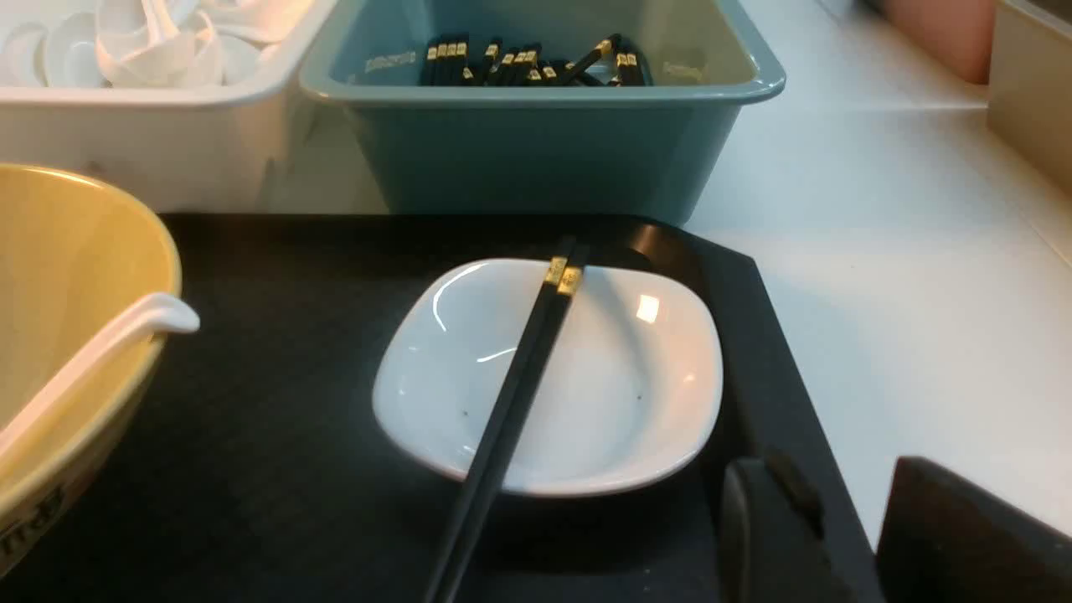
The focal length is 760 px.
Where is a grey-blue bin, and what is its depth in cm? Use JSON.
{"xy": [474, 149], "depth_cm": 36.5}
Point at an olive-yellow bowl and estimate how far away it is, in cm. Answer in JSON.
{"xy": [87, 245], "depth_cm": 27.5}
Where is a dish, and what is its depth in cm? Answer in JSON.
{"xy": [620, 425], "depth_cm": 29.1}
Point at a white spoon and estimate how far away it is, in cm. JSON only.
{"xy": [157, 315], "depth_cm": 22.1}
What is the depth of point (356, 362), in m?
0.329
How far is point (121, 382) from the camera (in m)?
0.214
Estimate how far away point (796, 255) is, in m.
0.393
